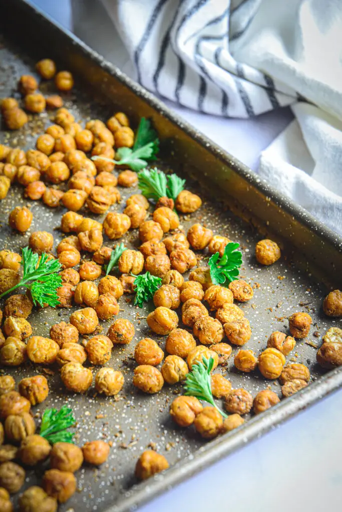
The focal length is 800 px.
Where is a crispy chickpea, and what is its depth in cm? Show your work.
Pixel: (66, 457)
Opposite edges: (50, 453), (82, 461)
Span in pixels = √((82 − 50)² + (461 − 453)²) = 33 px
Actual span ≈ 1.0 cm
Depth = focal length × actual span ÷ span in pixels = 800 × 1.0 ÷ 33 = 24.2 cm
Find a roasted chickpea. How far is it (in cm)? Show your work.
Pixel: (209, 423)
Opposite edges: (208, 439), (210, 407)
Span in pixels = √((210 − 208)² + (439 − 407)²) = 32 px
Actual span ≈ 1.0 cm
Depth = focal length × actual span ÷ span in pixels = 800 × 1.0 ÷ 32 = 25.0 cm
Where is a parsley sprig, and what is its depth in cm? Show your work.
Pixel: (202, 383)
Opposite edges: (197, 362), (223, 417)
Span in pixels = √((223 − 197)² + (417 − 362)²) = 61 px
Actual span ≈ 2.0 cm
Depth = focal length × actual span ÷ span in pixels = 800 × 2.0 ÷ 61 = 26.2 cm
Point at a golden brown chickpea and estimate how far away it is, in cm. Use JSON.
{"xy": [185, 410], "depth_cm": 25.4}
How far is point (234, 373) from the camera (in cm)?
27.1
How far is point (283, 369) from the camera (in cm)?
27.0
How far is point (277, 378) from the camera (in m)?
0.269
